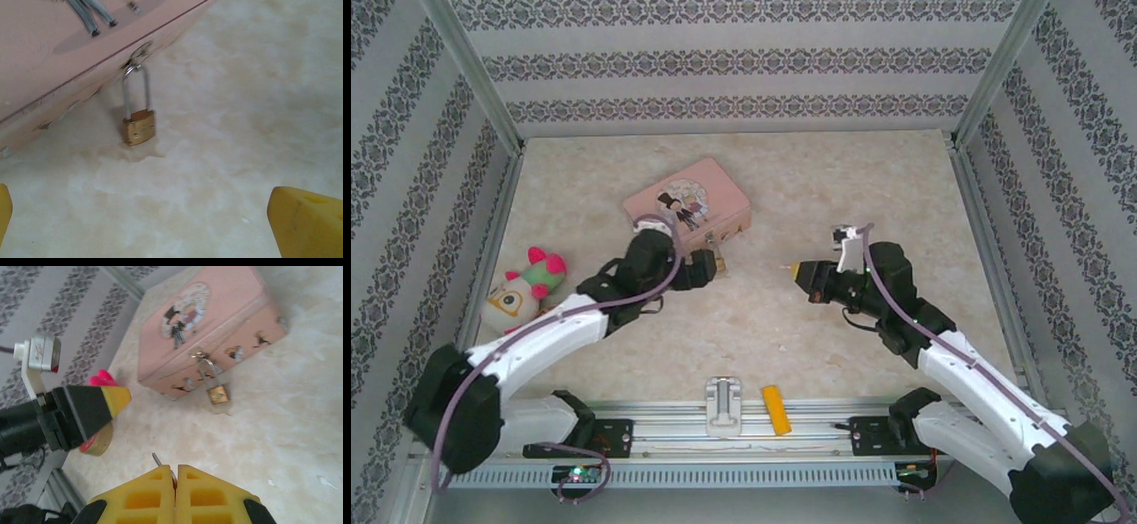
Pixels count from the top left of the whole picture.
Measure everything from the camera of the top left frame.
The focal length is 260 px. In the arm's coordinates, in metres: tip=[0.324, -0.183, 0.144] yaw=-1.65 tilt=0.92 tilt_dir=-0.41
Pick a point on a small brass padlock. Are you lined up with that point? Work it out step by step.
Small brass padlock: pixel (139, 127)
Going straight down, the gripper lands at: (73, 205)
Gap right in the image ≈ 0.046 m
Gap up in the image ≈ 0.065 m
Image right, in the arm's axes = (cos(yaw), sin(yaw)) = (cos(-1.65), sin(-1.65)) = (-0.079, -0.997)
Image up, in the arm's axes = (-sin(yaw), cos(yaw)) = (0.997, -0.079)
Move = gap right × image right + gap up × image up = 0.046 × (-0.079, -0.997) + 0.065 × (0.997, -0.079) = (0.061, -0.051) m
Goal = tip + move = (0.324, -0.183) + (0.061, -0.051) = (0.385, -0.234) m
Distance to move = √(0.061² + (-0.051)²) = 0.080 m
Lined up (within 0.02 m)? 0.080 ≥ 0.02, so no
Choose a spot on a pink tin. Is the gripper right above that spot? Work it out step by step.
Pink tin: pixel (10, 50)
Going straight down, the gripper lands at: (73, 205)
Gap right in the image ≈ -0.057 m
Gap up in the image ≈ 0.077 m
Image right, in the arm's axes = (cos(yaw), sin(yaw)) = (cos(-1.65), sin(-1.65)) = (-0.079, -0.997)
Image up, in the arm's axes = (-sin(yaw), cos(yaw)) = (0.997, -0.079)
Move = gap right × image right + gap up × image up = -0.057 × (-0.079, -0.997) + 0.077 × (0.997, -0.079) = (0.081, 0.051) m
Goal = tip + move = (0.324, -0.183) + (0.081, 0.051) = (0.405, -0.132) m
Distance to move = √(0.081² + 0.051²) = 0.096 m
Lined up (within 0.02 m)? 0.096 ≥ 0.02, so no
